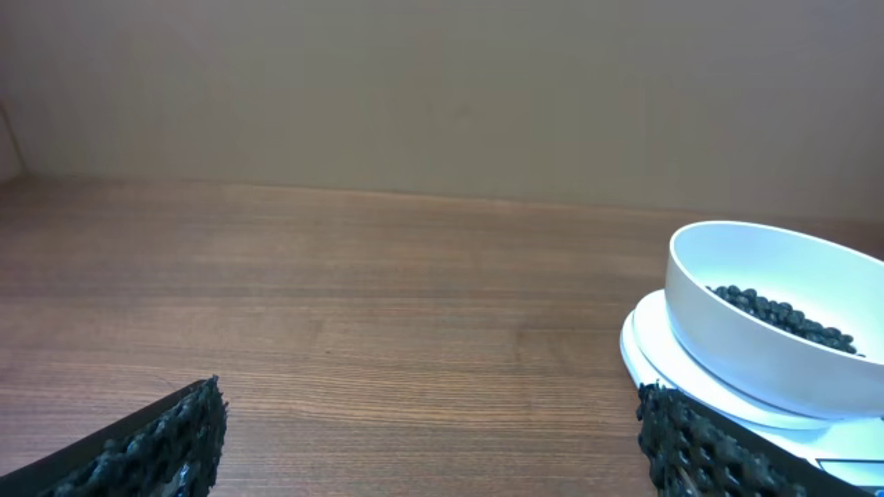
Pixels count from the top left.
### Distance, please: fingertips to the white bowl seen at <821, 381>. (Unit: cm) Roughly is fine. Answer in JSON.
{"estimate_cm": 26}

